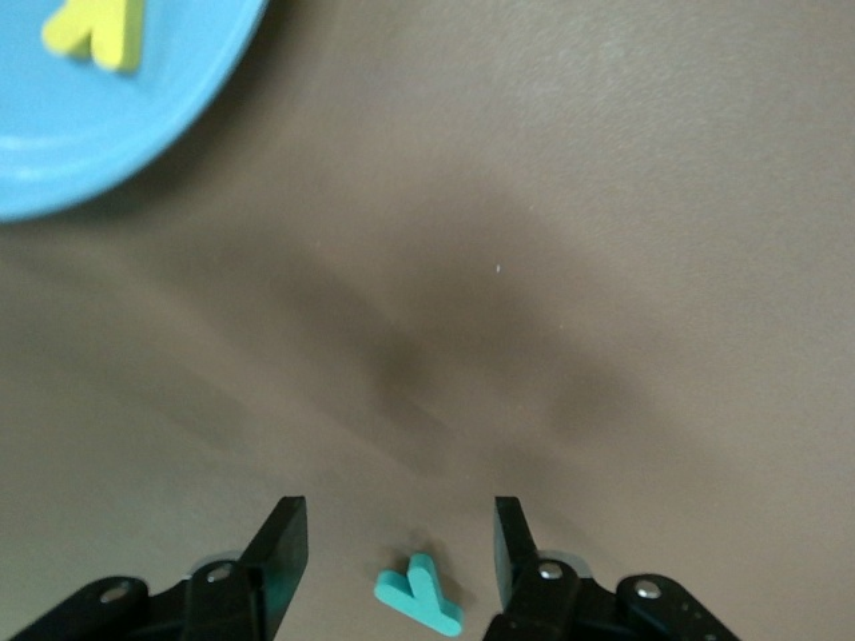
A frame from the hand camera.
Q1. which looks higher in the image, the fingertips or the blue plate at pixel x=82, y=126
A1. the blue plate at pixel x=82, y=126

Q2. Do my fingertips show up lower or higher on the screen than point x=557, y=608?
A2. higher

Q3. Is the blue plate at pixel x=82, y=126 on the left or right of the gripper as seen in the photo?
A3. left

